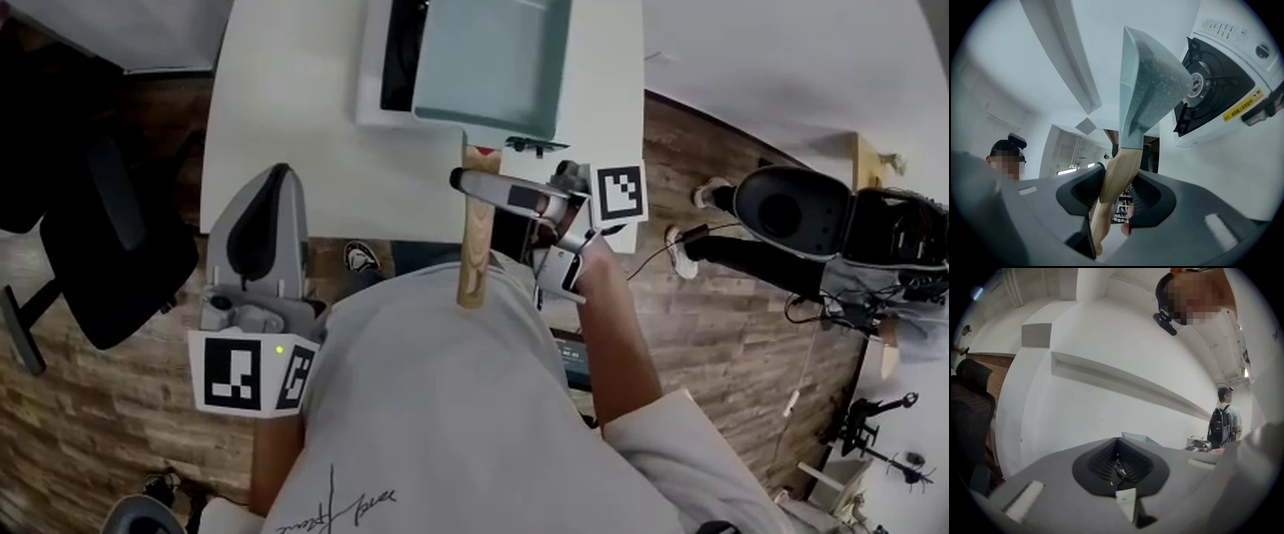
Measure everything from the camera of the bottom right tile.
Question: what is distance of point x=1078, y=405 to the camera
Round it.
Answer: 63 cm

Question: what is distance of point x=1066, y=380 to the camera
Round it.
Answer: 63 cm

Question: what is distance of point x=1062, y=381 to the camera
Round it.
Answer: 62 cm

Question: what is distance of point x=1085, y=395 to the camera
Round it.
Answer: 66 cm

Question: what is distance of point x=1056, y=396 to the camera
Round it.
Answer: 58 cm

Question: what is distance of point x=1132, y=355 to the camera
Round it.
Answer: 66 cm

